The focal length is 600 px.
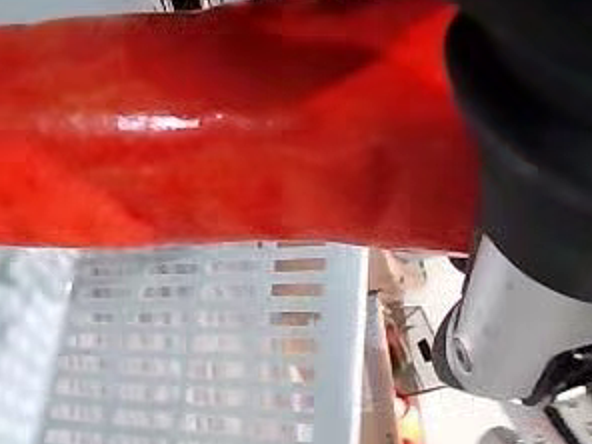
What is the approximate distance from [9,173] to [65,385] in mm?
260

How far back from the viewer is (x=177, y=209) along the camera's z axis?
0.12 meters

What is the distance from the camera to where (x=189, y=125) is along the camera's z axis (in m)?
0.12

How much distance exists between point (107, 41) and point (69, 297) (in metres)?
0.29

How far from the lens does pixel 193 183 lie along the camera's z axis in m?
0.12

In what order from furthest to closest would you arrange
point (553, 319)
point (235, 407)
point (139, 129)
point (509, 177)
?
point (235, 407) > point (139, 129) > point (553, 319) > point (509, 177)

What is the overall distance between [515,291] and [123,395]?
29.1 centimetres

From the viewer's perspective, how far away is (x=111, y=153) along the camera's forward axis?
12.1 centimetres

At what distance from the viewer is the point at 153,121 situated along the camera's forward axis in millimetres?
117

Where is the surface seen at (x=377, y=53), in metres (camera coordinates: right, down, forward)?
(0.014, -0.029, 0.104)

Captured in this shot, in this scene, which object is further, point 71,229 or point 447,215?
point 71,229

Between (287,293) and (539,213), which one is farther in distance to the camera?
(287,293)

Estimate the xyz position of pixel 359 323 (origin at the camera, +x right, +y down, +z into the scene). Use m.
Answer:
(0.032, 0.050, 0.297)

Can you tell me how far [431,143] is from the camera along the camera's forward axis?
0.333 ft

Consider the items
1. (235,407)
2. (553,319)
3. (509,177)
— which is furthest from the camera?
(235,407)

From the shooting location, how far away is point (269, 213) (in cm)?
11.9

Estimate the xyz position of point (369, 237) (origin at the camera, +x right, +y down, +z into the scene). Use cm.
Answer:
(1.5, 0.3, 11.8)

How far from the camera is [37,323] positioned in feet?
1.18

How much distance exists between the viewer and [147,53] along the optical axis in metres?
0.12

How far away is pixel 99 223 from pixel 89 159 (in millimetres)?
16

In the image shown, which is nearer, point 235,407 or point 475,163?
point 475,163

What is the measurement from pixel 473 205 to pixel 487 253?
0.037 ft
